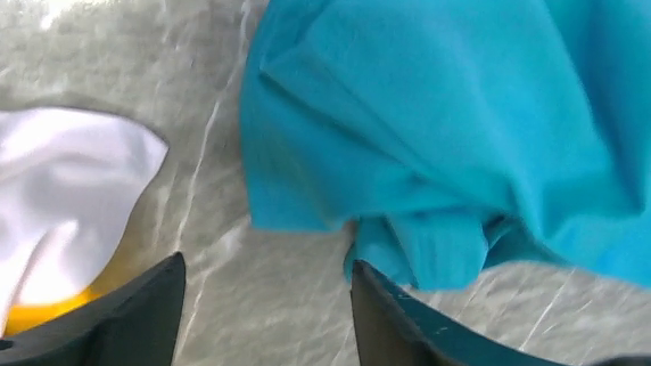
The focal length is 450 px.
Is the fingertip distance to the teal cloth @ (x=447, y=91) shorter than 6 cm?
no

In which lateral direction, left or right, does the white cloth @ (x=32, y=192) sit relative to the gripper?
left

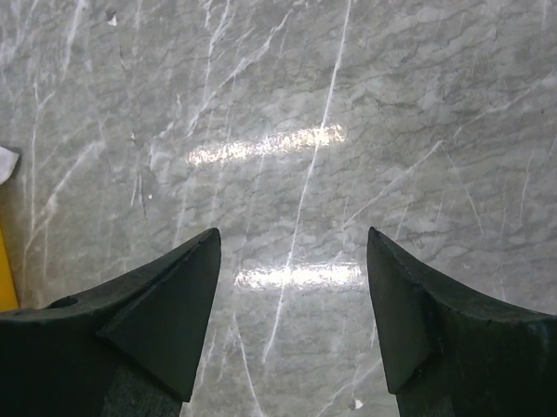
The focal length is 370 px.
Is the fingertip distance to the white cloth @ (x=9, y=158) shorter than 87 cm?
yes

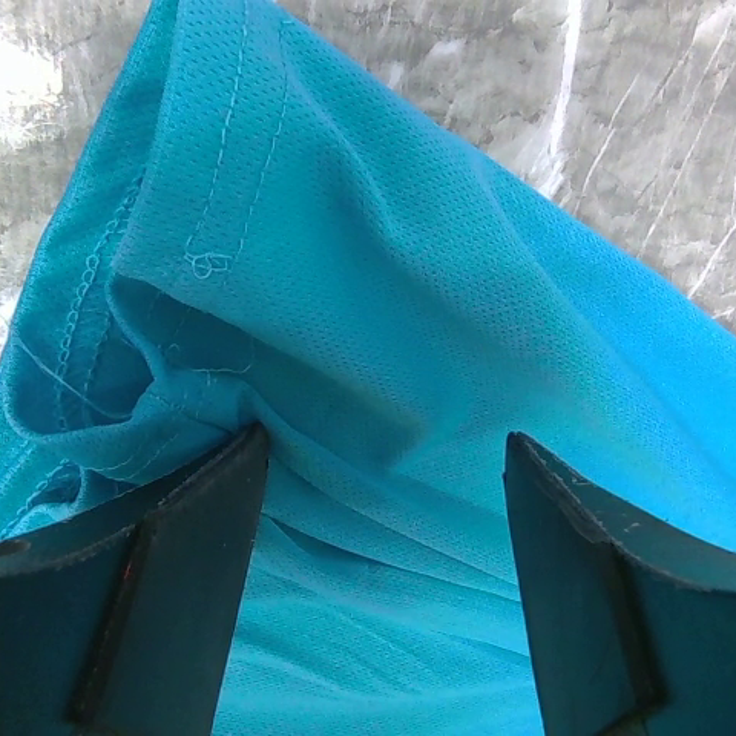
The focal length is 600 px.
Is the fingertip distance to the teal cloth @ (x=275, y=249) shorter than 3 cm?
no

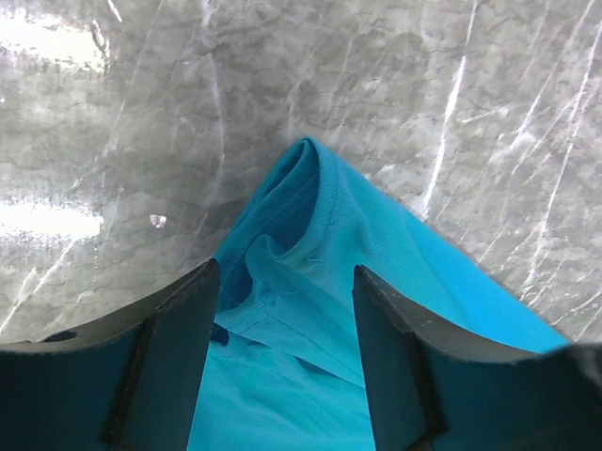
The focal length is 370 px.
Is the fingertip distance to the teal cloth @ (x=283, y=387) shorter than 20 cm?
yes

